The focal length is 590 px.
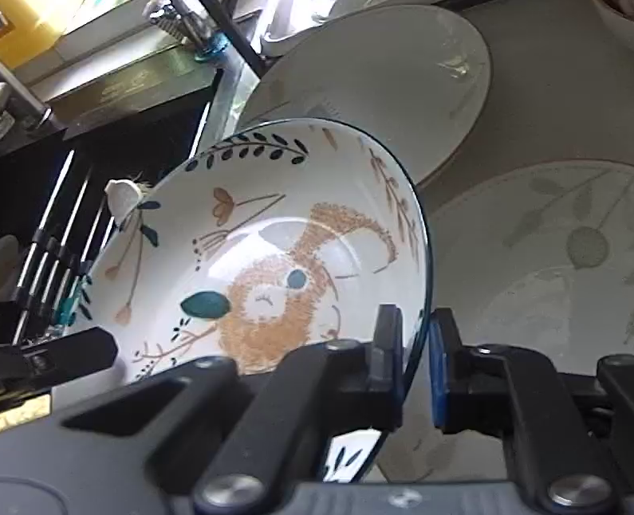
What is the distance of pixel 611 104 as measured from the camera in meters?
0.315

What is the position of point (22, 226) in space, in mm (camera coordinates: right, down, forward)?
(-493, -37, 894)

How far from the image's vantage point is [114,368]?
26.7 cm

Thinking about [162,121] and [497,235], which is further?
[162,121]

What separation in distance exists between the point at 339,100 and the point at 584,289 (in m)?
0.244

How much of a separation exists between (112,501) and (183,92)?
1.804 feet

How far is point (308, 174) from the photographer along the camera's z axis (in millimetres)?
233

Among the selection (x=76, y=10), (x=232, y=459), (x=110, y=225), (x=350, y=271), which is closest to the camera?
(x=232, y=459)

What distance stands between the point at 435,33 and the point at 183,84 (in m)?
0.288

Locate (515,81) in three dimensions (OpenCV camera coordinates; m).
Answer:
(0.130, -0.115, 0.359)

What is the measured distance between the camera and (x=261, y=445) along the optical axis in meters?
0.070

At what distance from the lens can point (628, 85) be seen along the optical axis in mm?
314

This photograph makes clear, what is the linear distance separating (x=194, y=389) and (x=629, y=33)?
28.1 cm

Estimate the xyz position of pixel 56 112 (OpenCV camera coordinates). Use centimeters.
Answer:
(-34.9, -17.7, 70.5)

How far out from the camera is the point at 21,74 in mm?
759

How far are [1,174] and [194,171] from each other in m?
0.666

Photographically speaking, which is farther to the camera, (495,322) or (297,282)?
(495,322)

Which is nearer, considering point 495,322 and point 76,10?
point 495,322

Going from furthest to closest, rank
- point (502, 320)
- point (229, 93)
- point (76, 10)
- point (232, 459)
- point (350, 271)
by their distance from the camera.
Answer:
point (76, 10) > point (229, 93) > point (502, 320) > point (350, 271) > point (232, 459)

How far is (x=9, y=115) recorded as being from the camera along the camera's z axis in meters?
0.689

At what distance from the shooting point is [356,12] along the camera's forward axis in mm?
420

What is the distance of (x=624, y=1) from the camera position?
0.243 meters

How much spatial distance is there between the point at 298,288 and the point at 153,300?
0.093 meters
